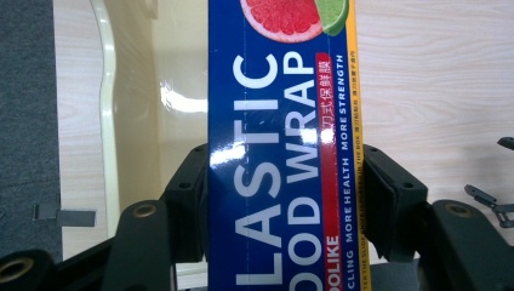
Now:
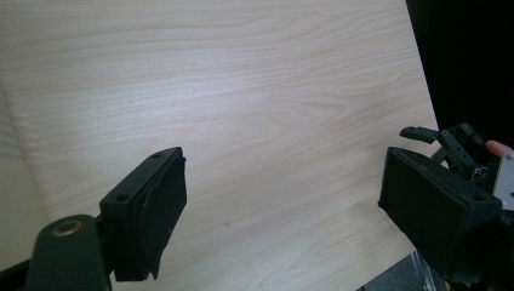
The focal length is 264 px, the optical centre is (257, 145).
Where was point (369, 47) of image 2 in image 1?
[491, 72]
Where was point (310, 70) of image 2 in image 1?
[435, 81]
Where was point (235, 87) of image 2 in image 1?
[378, 82]
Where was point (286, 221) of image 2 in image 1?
hidden
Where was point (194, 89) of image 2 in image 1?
hidden
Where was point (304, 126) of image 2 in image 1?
[419, 122]
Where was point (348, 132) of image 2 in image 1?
[453, 136]
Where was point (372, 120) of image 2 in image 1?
[476, 132]
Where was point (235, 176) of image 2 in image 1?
[363, 143]
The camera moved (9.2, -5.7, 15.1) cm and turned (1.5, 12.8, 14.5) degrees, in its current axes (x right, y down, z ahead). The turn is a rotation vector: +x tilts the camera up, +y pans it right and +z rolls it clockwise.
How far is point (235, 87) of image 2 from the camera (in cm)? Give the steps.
In image 1: (378, 82)
Lens distortion: small
With the camera's turn undone = (378, 82) rotated by (-1.5, -12.8, -14.5) degrees = (295, 74)
Parallax in x = 295 - 235 = 60 px
Pixels from centre = 295 - 257 = 38 px
Depth = (focal length * move right - pixels from centre * move ahead) / parallax = (264 * 9.2 - 38 * 15.1) / 60 = (2428.8 - 573.8) / 60 = 1855 / 60 = 30.9 cm
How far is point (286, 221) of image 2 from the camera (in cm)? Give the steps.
In image 1: hidden, so can't triangulate
Estimated depth ≈ 31.6 cm
